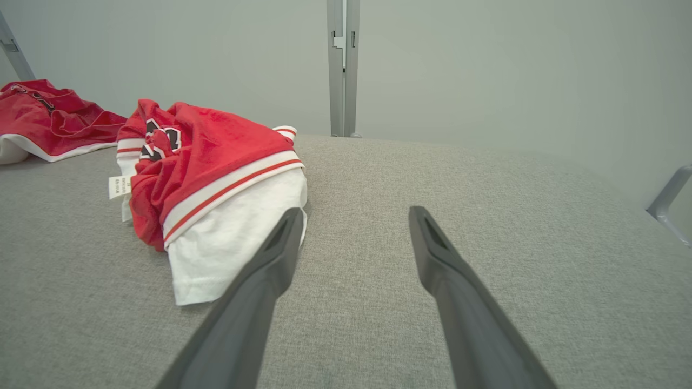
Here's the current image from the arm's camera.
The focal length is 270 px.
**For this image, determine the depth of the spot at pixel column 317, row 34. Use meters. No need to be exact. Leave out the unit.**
0.66

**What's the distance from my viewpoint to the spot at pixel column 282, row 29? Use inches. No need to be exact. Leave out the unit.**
26

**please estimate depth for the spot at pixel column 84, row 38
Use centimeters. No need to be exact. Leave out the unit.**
73

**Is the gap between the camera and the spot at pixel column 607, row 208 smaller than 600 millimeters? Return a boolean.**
true

